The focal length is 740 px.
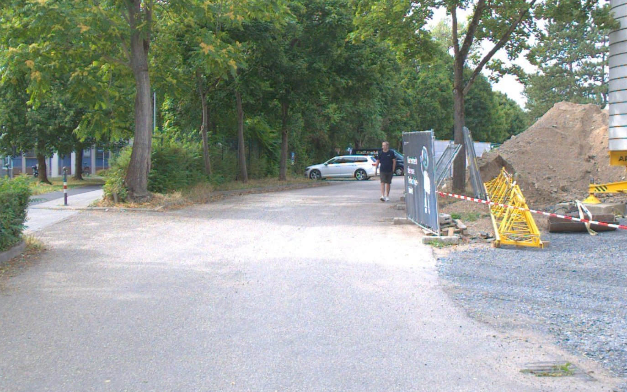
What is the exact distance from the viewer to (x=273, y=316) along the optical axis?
7259 mm

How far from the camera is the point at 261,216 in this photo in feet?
60.2

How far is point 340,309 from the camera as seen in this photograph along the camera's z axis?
766 centimetres

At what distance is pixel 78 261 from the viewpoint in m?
10.6

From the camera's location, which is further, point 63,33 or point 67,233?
point 63,33

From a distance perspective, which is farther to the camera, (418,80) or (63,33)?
(418,80)

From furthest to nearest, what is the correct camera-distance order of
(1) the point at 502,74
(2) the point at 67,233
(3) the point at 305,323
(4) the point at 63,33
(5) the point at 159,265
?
1. (1) the point at 502,74
2. (4) the point at 63,33
3. (2) the point at 67,233
4. (5) the point at 159,265
5. (3) the point at 305,323

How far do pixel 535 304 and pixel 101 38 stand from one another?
14.6 m

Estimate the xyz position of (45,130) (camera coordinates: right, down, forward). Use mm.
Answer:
(-12079, -2832, 33123)

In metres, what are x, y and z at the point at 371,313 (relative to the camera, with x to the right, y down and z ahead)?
(0.59, 1.13, 7.57)

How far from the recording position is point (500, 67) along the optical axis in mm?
25103

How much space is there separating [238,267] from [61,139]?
2598 cm

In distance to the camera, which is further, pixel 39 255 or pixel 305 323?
pixel 39 255

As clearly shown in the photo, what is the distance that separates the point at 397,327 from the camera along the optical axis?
6956 millimetres

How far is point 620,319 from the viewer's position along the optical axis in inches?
296

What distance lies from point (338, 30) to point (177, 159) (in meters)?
9.86

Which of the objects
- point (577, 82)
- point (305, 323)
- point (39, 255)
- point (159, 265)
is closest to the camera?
point (305, 323)

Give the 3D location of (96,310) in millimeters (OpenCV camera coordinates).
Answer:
(-2139, 1075, 7328)

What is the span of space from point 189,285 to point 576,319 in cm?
435

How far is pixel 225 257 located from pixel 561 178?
857 inches

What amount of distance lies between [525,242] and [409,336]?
7.09 meters

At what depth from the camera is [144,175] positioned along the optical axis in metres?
20.1

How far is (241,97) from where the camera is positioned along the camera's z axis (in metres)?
31.2
